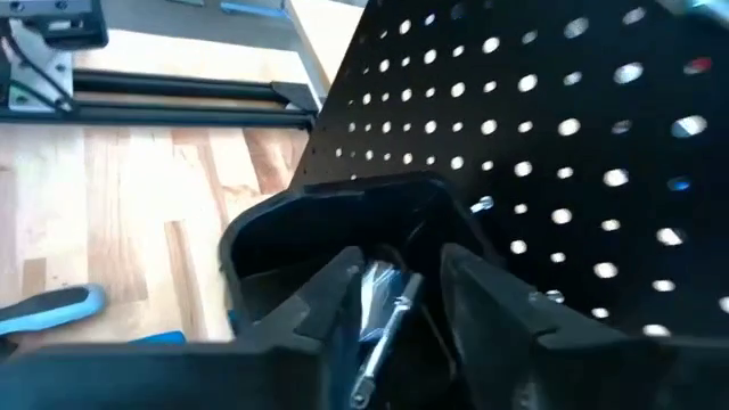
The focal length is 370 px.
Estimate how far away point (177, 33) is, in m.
1.607
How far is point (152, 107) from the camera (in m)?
0.446
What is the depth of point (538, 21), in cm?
14.3
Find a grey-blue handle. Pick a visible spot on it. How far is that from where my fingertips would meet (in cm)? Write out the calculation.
Where the fingertips would meet: at (397, 267), depth ~ 10.9 cm
Grey-blue handle: at (54, 308), depth ~ 28.5 cm
Ahead = object depth - fingertip depth = 28.5 - 10.9 = 17.6 cm
Right of the fingertips ~ -25.0 cm
Down from the fingertips ~ 6.2 cm
Distance = sqrt(ahead**2 + right**2 + down**2) = sqrt(17.6**2 + (-25.0)**2 + 6.2**2) = 31.2 cm
